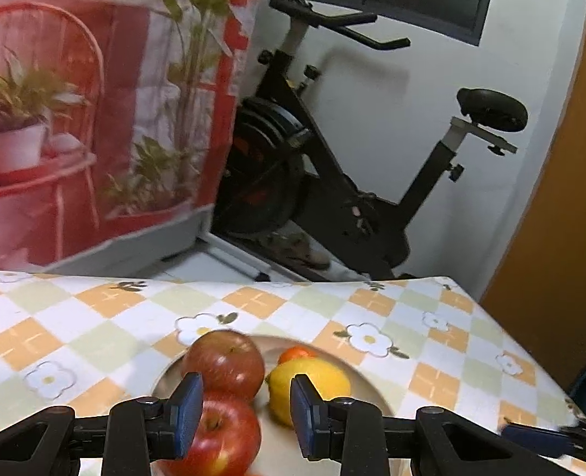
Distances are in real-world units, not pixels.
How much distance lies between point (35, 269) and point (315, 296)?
0.678 meters

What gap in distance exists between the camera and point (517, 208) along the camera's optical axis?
124.1cm

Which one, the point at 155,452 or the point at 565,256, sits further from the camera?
the point at 565,256

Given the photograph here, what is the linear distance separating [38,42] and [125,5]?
0.221m

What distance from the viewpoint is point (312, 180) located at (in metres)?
1.291

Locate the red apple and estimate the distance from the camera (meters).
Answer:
(224, 444), 0.206 meters

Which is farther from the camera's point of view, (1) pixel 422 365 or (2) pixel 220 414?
(1) pixel 422 365

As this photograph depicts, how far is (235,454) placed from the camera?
0.206 metres

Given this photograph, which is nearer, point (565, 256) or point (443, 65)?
point (565, 256)

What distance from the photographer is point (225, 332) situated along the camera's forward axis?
0.294 m

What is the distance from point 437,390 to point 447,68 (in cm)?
118.4

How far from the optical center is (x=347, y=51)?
4.517ft

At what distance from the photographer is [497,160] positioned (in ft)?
4.069

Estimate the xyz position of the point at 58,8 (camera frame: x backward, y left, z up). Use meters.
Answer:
(-0.586, 0.418, 0.454)

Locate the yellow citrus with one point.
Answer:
[330, 380]

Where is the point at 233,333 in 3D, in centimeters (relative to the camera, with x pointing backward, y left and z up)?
(-29.8, 4.4, -7.2)

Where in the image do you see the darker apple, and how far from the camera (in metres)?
(226, 363), 0.270 metres

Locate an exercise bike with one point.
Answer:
[335, 181]

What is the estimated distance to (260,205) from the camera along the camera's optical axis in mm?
1378

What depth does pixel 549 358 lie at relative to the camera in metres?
0.760

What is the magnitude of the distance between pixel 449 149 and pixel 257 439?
3.335 ft
